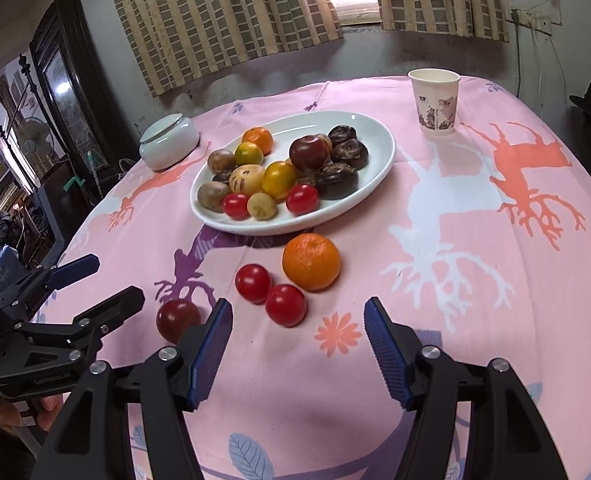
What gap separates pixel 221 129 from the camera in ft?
1.623

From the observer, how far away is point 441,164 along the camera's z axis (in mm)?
248

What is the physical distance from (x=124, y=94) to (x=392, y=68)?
141.6 cm

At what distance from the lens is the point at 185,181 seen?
0.389m

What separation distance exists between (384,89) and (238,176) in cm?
35.1

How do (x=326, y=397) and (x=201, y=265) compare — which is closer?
(x=326, y=397)

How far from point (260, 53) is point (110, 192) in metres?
0.715

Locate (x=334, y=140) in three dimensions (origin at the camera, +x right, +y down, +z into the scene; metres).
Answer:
(0.049, -0.127, 0.306)

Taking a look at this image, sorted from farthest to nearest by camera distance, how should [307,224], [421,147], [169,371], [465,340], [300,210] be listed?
[421,147], [300,210], [307,224], [465,340], [169,371]

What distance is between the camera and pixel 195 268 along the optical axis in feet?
0.824

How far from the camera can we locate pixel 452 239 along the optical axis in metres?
0.185

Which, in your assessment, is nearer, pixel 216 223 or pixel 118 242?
pixel 216 223

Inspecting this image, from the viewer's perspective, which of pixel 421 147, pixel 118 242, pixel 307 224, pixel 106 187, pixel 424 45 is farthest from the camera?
pixel 106 187

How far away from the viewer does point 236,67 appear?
35.30 inches

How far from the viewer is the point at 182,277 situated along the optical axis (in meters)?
0.248

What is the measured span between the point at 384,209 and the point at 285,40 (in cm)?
83.4

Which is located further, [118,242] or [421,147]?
[118,242]

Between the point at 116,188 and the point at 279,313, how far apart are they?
53.7 centimetres

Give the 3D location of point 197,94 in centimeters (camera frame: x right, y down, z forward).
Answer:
(-47.5, -69.6, 102.1)

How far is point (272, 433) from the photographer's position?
0.132m

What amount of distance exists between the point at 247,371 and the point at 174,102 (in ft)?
4.397

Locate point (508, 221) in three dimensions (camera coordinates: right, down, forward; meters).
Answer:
(0.189, -0.016, 0.170)

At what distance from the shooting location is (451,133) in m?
0.280
